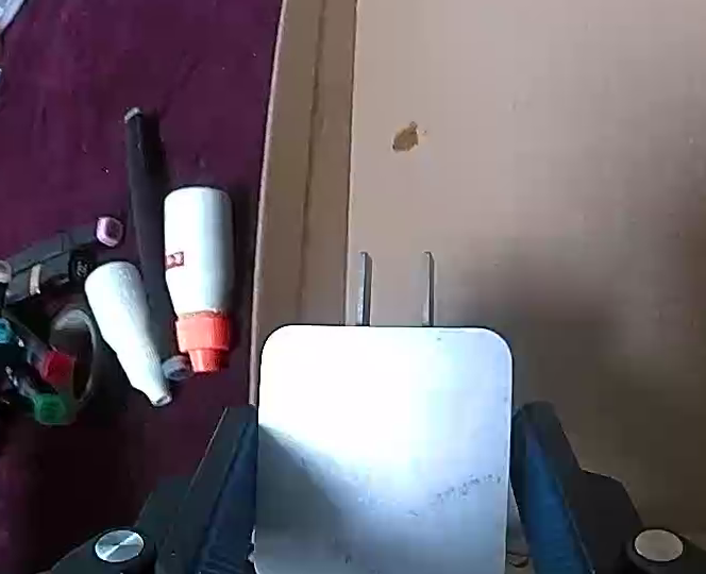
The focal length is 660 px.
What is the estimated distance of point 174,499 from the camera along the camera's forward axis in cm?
9.2

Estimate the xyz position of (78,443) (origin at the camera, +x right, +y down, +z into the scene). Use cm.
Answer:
(-13.6, 7.8, 29.9)

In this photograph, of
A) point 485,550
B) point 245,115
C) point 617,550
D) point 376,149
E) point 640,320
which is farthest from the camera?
point 245,115

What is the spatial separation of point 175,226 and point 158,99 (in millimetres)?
115

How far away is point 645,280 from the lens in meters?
0.17

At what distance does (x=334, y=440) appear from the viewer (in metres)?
0.11

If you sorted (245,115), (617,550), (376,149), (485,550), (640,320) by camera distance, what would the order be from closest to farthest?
(617,550) → (485,550) → (640,320) → (376,149) → (245,115)

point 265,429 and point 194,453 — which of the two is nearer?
point 265,429

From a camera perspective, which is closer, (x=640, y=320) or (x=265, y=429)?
(x=265, y=429)

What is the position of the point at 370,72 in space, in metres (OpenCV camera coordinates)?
(0.006, -0.083, 0.244)

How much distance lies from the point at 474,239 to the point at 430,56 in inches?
2.96

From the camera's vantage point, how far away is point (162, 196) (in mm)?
296

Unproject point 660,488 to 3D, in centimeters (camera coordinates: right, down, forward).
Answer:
(8.0, 5.4, 15.2)

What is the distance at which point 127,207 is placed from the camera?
0.32 metres

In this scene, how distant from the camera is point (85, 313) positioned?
0.29m

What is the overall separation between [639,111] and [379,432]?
13.1 cm

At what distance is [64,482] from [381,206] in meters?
0.21

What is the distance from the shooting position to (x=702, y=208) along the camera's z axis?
6.34 inches

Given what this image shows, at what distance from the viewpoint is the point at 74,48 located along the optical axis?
0.41m

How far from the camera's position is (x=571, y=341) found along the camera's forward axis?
17.7 cm

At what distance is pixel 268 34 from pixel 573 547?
0.898ft

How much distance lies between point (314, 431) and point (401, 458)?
16mm
